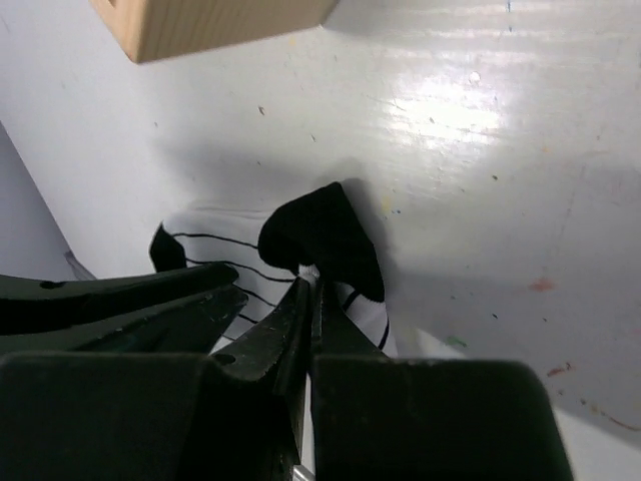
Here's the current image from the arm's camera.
Question: Depth to pixel 157,106, please. In centimetres, please. Leave out the unit.
Answer: 18.9

Question: Can you measure pixel 400,128 to pixel 490,181? In centimetres, please. Leave out the unit.
Answer: 2.7

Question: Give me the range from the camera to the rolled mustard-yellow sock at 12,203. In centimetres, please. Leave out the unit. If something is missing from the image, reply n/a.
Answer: n/a

